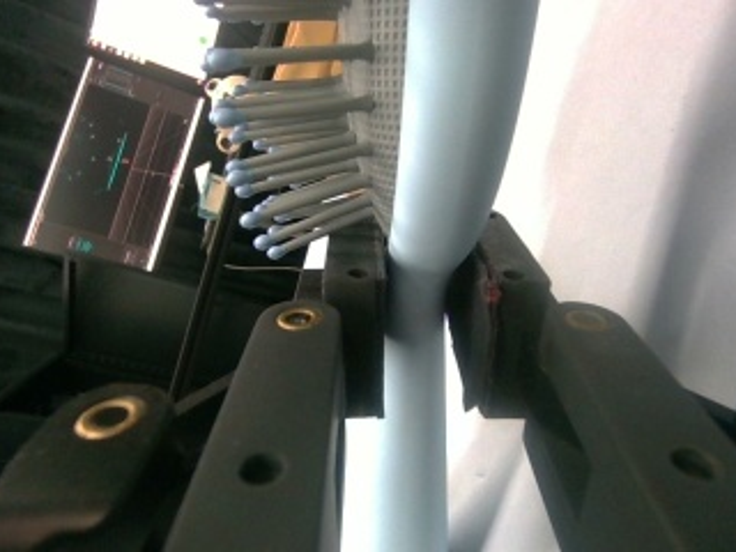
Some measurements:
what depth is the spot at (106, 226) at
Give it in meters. 1.532 meters.
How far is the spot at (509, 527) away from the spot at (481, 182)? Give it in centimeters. 9.3 centimeters.
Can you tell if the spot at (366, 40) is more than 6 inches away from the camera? No.
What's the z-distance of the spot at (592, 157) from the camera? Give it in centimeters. 13.3 centimeters.
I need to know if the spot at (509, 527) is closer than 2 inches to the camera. No.
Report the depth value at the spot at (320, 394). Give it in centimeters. 6.3 centimeters.
